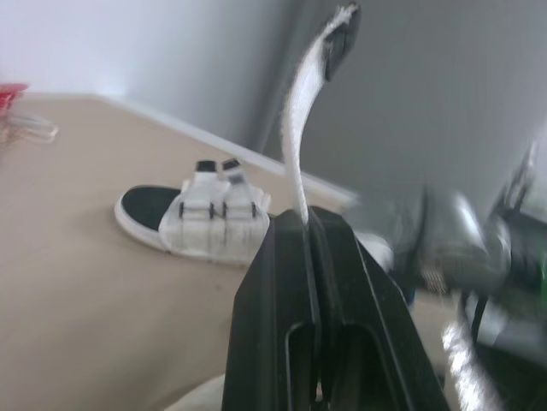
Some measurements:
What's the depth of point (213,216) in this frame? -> About 0.318 meters.
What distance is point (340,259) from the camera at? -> About 0.066 meters.
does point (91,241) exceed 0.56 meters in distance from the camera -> No.
